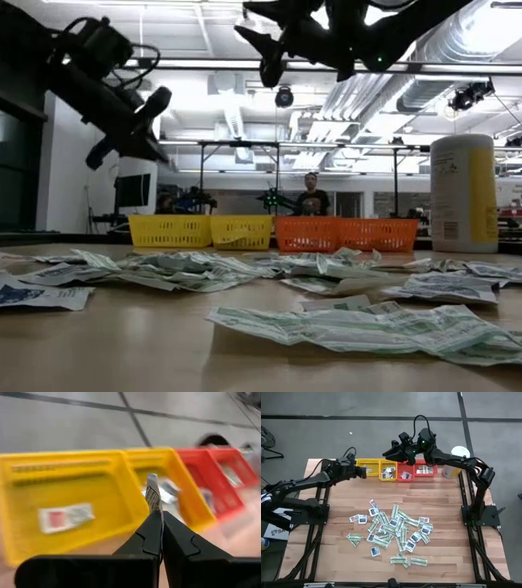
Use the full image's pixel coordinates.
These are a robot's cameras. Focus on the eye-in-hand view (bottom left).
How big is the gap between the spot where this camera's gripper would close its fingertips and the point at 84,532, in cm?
15.2

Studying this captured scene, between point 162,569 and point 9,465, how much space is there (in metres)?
0.235

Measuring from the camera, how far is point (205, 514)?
0.279 meters

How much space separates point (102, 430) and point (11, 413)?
0.679m

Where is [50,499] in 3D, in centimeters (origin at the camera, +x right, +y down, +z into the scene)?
(-10.3, 1.2, 23.7)

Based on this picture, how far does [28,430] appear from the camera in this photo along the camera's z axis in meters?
1.311

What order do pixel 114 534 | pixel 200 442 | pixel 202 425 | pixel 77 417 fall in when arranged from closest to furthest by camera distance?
1. pixel 114 534
2. pixel 200 442
3. pixel 77 417
4. pixel 202 425

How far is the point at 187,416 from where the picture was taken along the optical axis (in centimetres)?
261.3

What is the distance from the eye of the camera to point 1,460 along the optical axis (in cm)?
18.6

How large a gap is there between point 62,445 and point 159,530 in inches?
56.67

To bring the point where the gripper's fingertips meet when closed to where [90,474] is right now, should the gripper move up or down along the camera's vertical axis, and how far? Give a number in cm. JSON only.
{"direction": "up", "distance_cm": 4.4}

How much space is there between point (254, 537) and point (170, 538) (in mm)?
428

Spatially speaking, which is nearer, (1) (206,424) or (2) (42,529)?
(2) (42,529)

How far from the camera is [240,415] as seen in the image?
3439 millimetres

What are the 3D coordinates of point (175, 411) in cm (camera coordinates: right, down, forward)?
(66.3, -113.7, 252.3)

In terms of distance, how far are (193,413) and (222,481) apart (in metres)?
2.777

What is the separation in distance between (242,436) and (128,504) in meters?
3.523

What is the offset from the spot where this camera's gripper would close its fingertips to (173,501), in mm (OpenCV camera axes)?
(54, -2, 180)

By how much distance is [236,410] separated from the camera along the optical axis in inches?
135.82

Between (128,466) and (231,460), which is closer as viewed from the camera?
(128,466)

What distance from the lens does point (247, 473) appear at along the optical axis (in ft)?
1.454

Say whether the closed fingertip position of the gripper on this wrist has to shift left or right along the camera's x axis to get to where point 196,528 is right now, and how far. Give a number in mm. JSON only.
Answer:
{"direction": "right", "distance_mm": 79}

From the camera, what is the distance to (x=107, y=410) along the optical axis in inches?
73.02

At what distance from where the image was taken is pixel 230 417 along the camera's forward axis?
3.181 metres

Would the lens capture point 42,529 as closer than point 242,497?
Yes

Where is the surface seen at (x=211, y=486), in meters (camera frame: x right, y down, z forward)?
(0.182, -0.007, 0.380)

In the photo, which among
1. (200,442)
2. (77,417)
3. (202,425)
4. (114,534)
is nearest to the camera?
(114,534)
